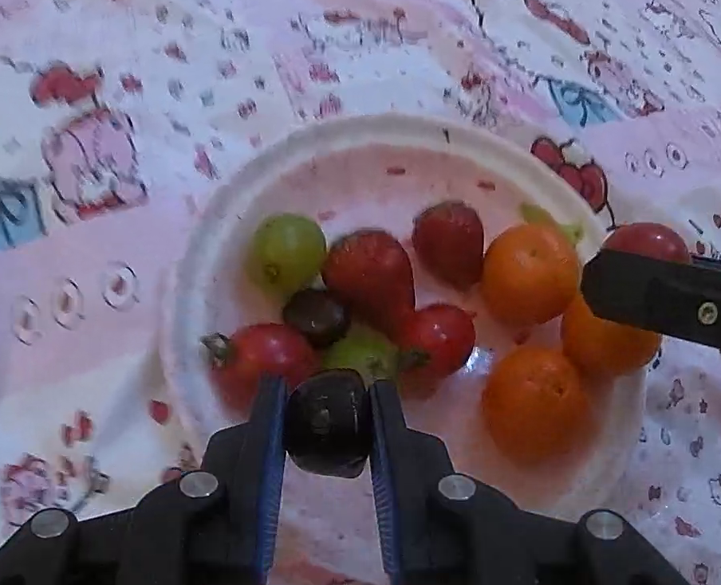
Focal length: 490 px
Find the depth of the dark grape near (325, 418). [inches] 4.3 inches.
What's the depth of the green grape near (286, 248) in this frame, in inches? 7.0 inches.
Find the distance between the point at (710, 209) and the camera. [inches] 9.7 inches.
